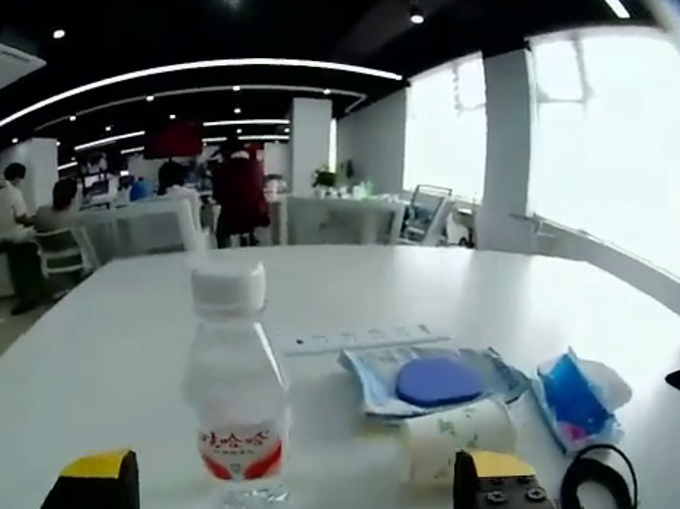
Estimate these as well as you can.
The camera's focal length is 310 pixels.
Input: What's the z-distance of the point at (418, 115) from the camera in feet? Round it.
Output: 13
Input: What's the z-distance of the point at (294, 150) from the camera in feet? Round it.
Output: 17
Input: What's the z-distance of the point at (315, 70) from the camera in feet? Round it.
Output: 14
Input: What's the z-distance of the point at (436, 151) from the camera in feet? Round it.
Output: 12
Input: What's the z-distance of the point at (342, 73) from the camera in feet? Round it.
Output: 14
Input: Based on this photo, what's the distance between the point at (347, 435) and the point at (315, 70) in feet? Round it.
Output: 16
